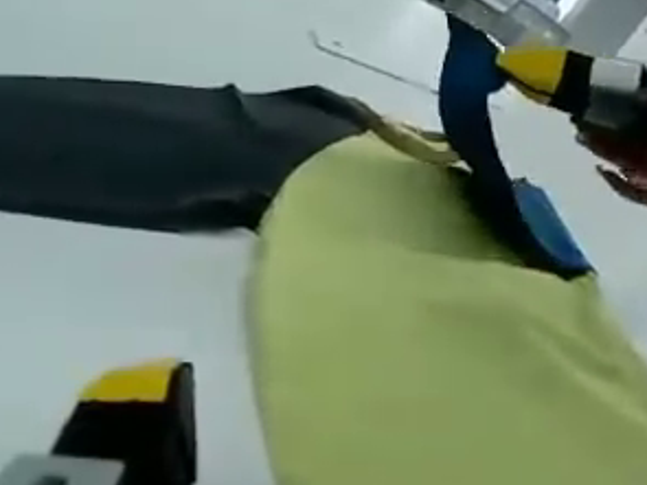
Q: I want to know how far the surface at (275, 378) is from the camera.
A: 212 mm from the camera.
Q: Which of the two, the surface at (137, 121) or the surface at (321, 23), is further from the camera?
A: The surface at (321, 23) is deeper.
Q: Distance of the surface at (194, 282) from the lens?
A: I'd say 230 mm.
Q: In this picture, how far from the camera is the surface at (205, 80)?
A: It's 355 mm away.
Q: From where this photo was taken, how far away is the surface at (273, 288)?
A: It's 245 mm away.
Q: Say how far the surface at (194, 282) is from the surface at (205, 80).
A: About 197 mm.
Q: Camera distance of the surface at (623, 429)?
A: 277 mm.
